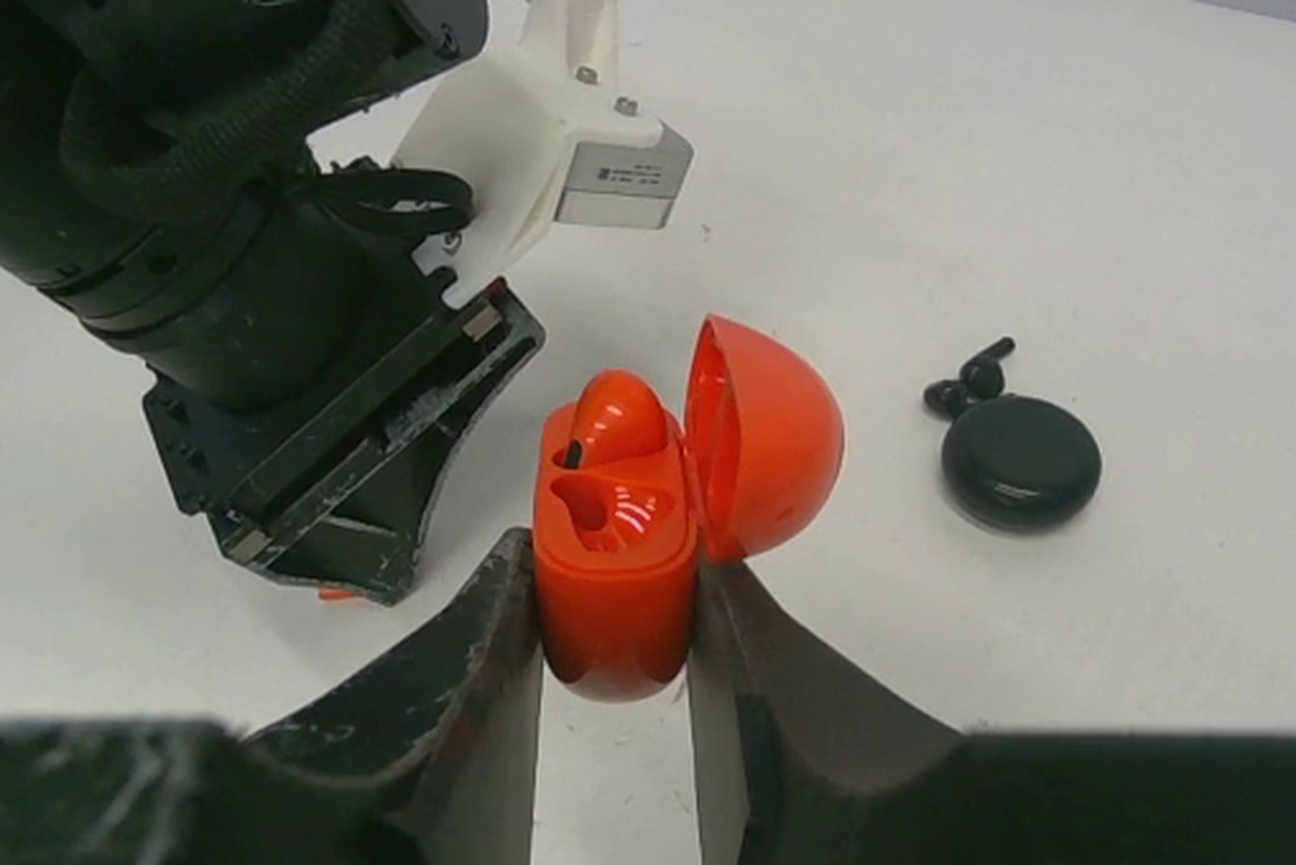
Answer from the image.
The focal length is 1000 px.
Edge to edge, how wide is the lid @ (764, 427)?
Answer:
2.1 centimeters
